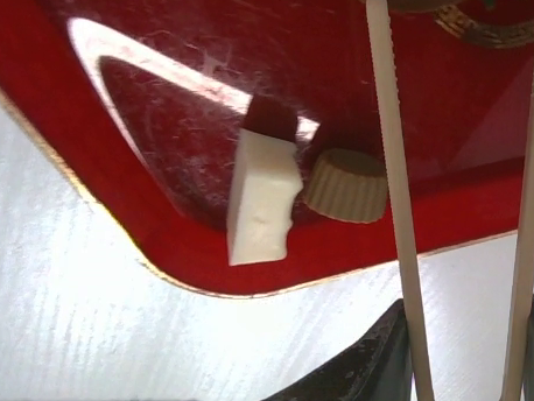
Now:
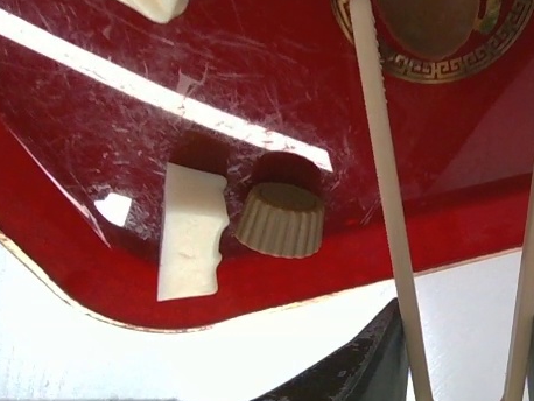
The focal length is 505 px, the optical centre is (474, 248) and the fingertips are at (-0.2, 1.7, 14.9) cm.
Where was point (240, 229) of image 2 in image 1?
[310, 194]
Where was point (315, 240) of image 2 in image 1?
[380, 205]
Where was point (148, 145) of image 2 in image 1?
[222, 111]
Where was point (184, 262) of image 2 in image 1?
[258, 227]
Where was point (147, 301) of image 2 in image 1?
[218, 266]
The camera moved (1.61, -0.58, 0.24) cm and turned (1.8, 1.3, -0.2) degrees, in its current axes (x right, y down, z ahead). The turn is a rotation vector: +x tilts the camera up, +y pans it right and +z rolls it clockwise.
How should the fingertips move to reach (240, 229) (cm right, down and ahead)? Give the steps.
Same point in image 1: (310, 194)
Lens distortion: small
Corrected for the turn = (310, 194) rotated by (-1.8, -1.3, 0.2) degrees = (298, 209)
Disparity in x = 298 - 240 = 58 px
Pixels from centre = 298 - 474 = -176 px
Depth = (focal length · move right - pixels from centre · move ahead) / disparity = (505 · 1.61 - (-176) · 0.24) / 58 = (813.05 - (-42.24)) / 58 = 855.29 / 58 = 14.7 cm
Right of the camera = (x - centre x) · depth / focal length = (240 - 474) · 14.7 / 505 = -6.8 cm
Down from the camera = (y - centre y) · depth / focal length = (229 - 248) · 14.7 / 505 = -0.6 cm
Offset = (right, down, depth) - fingertips = (-6.8, -0.6, 14.7) - (-0.2, 1.7, 14.9) = (-6.6, -2.3, -0.2) cm
Between the fingers? no
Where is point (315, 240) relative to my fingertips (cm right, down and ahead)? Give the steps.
Same point in image 1: (380, 205)
Lens distortion: small
Corrected for the turn = (380, 205) rotated by (-1.8, -1.3, 0.2) degrees = (368, 220)
Disparity in x = 368 - 315 = 53 px
Pixels from centre = 368 - 474 = -106 px
Depth = (focal length · move right - pixels from centre · move ahead) / disparity = (505 · 1.61 - (-106) · 0.24) / 53 = (813.05 - (-25.44)) / 53 = 838.49 / 53 = 15.8 cm
Right of the camera = (x - centre x) · depth / focal length = (315 - 474) · 15.8 / 505 = -5.0 cm
Down from the camera = (y - centre y) · depth / focal length = (240 - 248) · 15.8 / 505 = -0.3 cm
Offset = (right, down, depth) - fingertips = (-5.0, -0.3, 15.8) - (-0.2, 1.7, 14.9) = (-4.8, -2.0, 0.9) cm
Between the fingers? no
